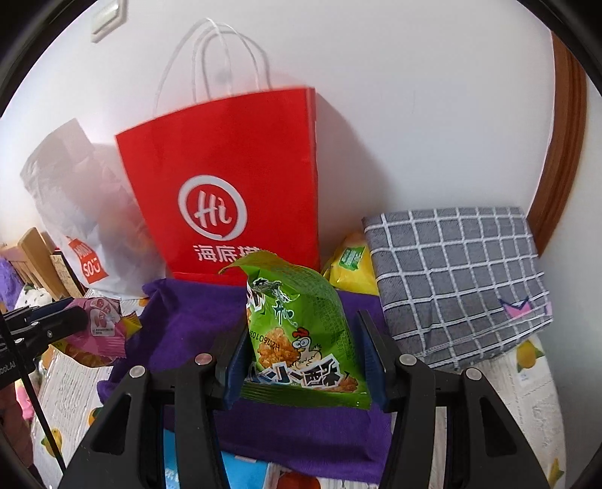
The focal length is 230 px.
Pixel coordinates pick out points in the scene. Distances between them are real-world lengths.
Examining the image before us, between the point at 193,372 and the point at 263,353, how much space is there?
27 mm

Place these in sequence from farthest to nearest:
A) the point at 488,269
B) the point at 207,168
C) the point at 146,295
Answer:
the point at 146,295, the point at 488,269, the point at 207,168

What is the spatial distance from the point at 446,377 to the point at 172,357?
312 mm

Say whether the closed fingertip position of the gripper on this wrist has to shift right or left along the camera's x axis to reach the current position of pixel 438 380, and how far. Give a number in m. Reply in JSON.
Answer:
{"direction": "right", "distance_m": 0.045}

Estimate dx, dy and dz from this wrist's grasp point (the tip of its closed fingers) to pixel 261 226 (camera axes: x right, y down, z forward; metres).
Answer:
(-0.049, -0.068, 0.117)

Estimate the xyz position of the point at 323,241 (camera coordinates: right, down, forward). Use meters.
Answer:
(0.031, -0.024, 0.388)

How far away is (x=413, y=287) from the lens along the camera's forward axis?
0.878 feet

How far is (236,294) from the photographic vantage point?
308mm

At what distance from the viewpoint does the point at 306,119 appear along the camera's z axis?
177 millimetres

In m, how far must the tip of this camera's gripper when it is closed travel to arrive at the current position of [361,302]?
0.169

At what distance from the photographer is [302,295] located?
3.02 inches

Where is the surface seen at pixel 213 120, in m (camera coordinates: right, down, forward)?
(-0.085, -0.125, 0.175)

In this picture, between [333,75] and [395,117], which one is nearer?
[333,75]

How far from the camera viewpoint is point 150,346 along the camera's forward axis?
0.838ft

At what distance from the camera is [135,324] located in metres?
0.145

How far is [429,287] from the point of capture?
26.9 centimetres

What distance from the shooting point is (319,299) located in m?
0.082

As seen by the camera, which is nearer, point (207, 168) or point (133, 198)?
point (207, 168)

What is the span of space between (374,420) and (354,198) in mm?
297

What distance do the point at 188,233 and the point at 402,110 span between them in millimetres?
323

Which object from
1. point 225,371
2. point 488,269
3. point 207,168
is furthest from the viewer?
point 488,269

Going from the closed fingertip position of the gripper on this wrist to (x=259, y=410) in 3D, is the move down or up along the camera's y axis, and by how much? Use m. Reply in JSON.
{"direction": "down", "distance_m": 0.131}

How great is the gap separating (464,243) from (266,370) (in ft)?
1.119

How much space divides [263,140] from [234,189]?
0.193ft

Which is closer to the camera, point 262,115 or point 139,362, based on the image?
point 262,115

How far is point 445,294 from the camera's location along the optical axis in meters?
0.264

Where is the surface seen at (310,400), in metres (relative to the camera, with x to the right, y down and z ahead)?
(0.002, 0.062, 0.086)
